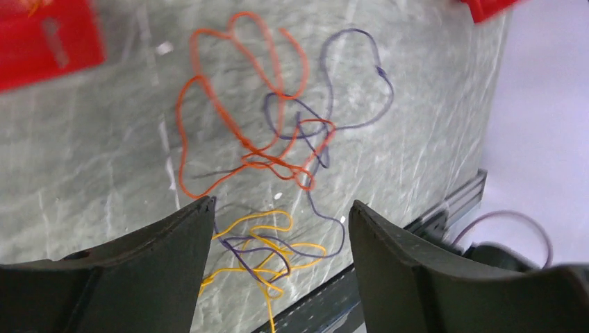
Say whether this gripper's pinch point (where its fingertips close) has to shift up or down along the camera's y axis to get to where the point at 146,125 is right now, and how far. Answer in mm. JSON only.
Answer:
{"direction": "up", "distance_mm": 42}

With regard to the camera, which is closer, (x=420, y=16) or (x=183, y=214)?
(x=183, y=214)

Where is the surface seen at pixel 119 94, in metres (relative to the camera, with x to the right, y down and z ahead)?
(-0.095, -0.040, 0.162)

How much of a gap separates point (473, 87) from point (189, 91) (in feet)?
1.533

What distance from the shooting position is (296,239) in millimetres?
293

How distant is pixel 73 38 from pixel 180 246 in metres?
0.087

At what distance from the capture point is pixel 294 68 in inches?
9.24

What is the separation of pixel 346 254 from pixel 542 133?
0.468 m

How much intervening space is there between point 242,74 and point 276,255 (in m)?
0.165

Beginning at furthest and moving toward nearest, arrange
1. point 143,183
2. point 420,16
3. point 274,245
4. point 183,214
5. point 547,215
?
point 547,215
point 420,16
point 274,245
point 143,183
point 183,214

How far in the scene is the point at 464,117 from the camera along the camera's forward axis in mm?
488

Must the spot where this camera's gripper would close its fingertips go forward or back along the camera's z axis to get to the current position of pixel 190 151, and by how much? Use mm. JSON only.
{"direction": "forward", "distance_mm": 48}

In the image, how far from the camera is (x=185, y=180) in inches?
7.88

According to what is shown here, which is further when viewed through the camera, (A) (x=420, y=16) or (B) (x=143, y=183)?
(A) (x=420, y=16)

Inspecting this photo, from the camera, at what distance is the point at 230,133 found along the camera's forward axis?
8.40 inches

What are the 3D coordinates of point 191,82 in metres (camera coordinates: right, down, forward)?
(-0.064, -0.053, 0.185)

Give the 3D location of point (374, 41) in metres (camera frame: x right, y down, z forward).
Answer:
(0.077, -0.122, 0.287)

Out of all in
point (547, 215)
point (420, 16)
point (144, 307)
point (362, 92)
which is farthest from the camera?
point (547, 215)

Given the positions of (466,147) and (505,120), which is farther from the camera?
(505,120)

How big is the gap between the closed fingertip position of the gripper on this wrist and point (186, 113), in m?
0.090

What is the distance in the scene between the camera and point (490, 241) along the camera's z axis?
2.194ft

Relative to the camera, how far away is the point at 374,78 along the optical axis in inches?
11.94

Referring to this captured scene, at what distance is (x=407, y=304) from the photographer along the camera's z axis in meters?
0.072

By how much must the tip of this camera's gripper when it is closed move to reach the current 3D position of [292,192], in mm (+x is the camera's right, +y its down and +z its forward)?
(5, 4, 122)

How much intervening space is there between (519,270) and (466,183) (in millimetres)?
246

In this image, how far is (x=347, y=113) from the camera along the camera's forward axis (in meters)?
0.291

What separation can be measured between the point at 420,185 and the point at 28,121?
0.443 m
